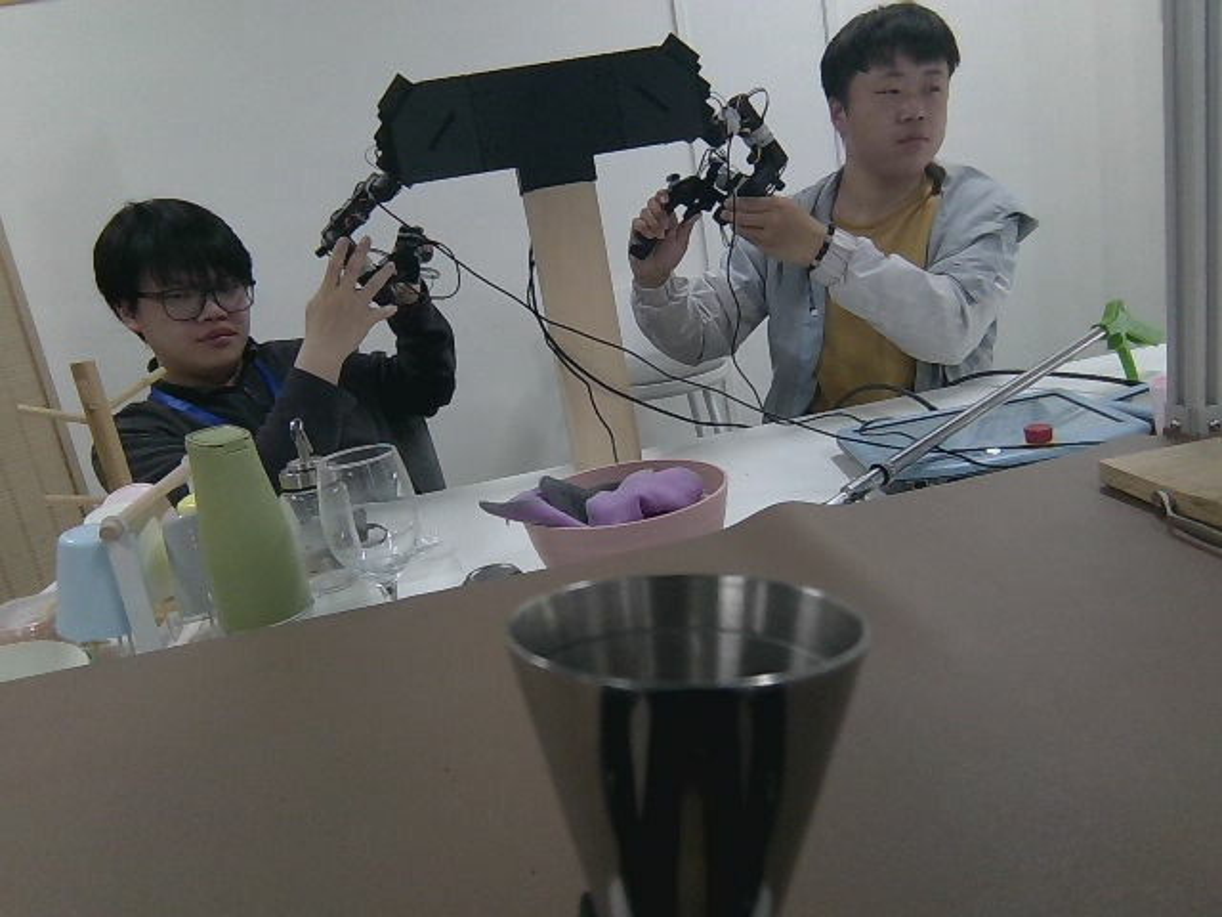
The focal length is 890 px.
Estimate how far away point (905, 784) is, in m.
0.35
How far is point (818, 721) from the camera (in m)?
0.11
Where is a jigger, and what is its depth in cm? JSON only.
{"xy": [690, 696], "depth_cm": 11.0}
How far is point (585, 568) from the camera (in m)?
0.64
